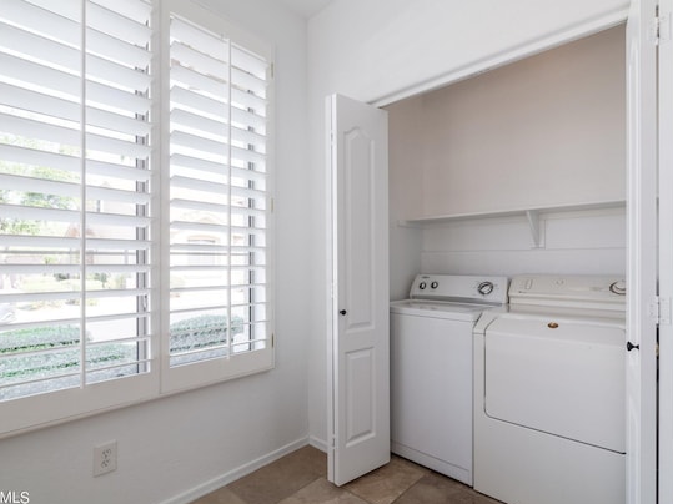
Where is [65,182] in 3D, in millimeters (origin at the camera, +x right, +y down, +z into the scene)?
(-1092, -278, 1507)

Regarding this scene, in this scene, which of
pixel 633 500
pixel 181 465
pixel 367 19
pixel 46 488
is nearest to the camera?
pixel 633 500

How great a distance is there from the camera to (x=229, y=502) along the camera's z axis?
1878 millimetres

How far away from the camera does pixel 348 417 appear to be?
204 centimetres

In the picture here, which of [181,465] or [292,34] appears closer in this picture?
[181,465]

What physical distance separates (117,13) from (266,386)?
2.06 meters

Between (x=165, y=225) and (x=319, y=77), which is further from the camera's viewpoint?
(x=319, y=77)

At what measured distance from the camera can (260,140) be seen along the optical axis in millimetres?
2205

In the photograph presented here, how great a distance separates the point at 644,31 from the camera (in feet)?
3.39

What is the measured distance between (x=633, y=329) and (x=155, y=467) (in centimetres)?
208

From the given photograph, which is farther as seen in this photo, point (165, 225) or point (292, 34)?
point (292, 34)

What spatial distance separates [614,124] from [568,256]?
794 millimetres

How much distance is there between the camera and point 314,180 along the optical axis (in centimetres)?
251

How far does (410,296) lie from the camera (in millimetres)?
2779

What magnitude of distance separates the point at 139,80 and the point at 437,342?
2.03m

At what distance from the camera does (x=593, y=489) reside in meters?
1.57

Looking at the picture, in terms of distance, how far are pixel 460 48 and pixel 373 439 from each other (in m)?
2.14

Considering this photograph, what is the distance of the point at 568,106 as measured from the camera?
2.29m

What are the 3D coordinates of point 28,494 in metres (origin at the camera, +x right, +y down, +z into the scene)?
(-1.18, 0.93, 1.42)

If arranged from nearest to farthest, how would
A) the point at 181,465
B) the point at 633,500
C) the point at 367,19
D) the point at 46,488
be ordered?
the point at 633,500, the point at 46,488, the point at 181,465, the point at 367,19

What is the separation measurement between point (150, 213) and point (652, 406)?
6.47 feet

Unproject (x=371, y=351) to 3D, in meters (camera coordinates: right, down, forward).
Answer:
(0.21, 0.59, 2.18)

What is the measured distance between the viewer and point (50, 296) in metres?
1.44
